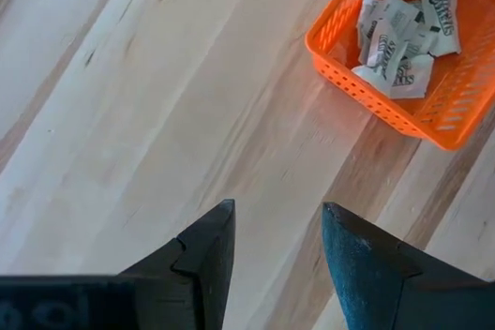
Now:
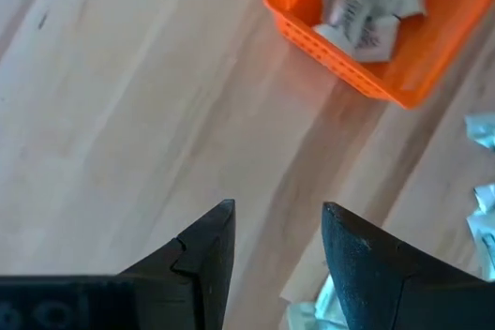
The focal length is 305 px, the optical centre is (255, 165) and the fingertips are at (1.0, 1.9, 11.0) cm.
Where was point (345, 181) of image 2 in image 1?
[380, 215]
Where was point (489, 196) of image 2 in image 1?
out of view
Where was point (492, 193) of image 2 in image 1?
out of view
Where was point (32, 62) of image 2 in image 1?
[78, 97]
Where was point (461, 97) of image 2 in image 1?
out of view
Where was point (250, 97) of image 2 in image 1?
[286, 131]
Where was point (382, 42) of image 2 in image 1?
[416, 80]
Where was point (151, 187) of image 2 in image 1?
[185, 218]
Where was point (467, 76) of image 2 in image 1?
out of view
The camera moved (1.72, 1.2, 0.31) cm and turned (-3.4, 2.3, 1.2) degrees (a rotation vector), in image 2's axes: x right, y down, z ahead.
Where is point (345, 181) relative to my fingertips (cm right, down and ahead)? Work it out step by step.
In image 1: (380, 215)
Lens distortion: small
Corrected for the turn = (380, 215) rotated by (3.4, -2.3, -1.2) degrees = (366, 194)
Shift in x = 366 - 345 = 21 px
Pixels from centre = 366 - 255 = 111 px
Depth = (focal length · move right - pixels from centre · move ahead) / shift = (305 · 1.72 - 111 · 0.31) / 21 = (524.6 - 34.41) / 21 = 490.19 / 21 = 23.3 cm
Right of the camera = (x - centre x) · depth / focal length = (345 - 255) · 23.3 / 305 = 6.9 cm
Down from the camera = (y - centre y) · depth / focal length = (181 - 165) · 23.3 / 305 = 1.2 cm
From the fingertips = (right, down, depth) - fingertips = (6.9, 1.2, 23.3) - (1.0, 1.9, 11.0) = (5.9, -0.7, 12.3) cm
Between the fingers? no
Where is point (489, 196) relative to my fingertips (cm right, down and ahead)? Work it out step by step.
In image 1: out of view, so can't triangulate
Depth ≈ 23.6 cm
Right of the camera ≈ 18.4 cm
Down from the camera ≈ 2.4 cm
From the fingertips = (right, down, depth) - fingertips = (18.4, 2.4, 23.6) - (1.0, 1.9, 11.0) = (17.4, 0.5, 12.6) cm
Between the fingers? no
